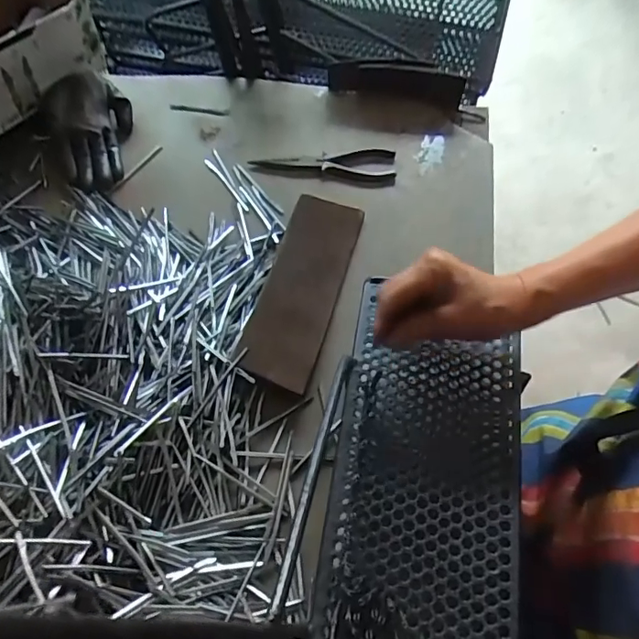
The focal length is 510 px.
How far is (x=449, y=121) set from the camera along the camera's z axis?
2.408 ft

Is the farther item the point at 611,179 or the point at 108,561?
the point at 611,179

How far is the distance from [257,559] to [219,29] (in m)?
0.654

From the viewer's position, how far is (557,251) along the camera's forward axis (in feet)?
4.341

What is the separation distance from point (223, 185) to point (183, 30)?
0.297 m

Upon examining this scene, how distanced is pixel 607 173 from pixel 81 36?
1.289 meters

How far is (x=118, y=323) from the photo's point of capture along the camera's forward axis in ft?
1.802

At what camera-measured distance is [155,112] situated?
2.449ft

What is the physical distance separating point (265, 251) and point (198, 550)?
33.0 cm

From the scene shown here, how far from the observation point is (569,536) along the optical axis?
45.1 cm

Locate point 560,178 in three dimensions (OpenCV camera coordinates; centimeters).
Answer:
(63.0, -36.9, 137.7)

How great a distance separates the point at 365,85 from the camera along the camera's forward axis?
73.0 centimetres

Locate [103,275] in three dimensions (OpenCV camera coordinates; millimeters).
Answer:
(-259, -53, 611)

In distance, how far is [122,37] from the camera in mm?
840

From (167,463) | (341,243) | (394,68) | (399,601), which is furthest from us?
(394,68)

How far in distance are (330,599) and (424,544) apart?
0.083m

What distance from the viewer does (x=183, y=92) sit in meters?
0.751

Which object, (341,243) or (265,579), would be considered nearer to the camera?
(265,579)

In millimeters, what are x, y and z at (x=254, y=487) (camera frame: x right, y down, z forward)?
(-62, 161, 485)

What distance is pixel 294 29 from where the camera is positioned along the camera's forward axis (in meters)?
0.785

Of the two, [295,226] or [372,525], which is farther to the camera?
[295,226]

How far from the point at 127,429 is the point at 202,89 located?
51.8cm

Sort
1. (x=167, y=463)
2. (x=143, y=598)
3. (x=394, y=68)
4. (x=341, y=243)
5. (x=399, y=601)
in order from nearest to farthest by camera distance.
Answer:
(x=399, y=601) → (x=143, y=598) → (x=167, y=463) → (x=341, y=243) → (x=394, y=68)
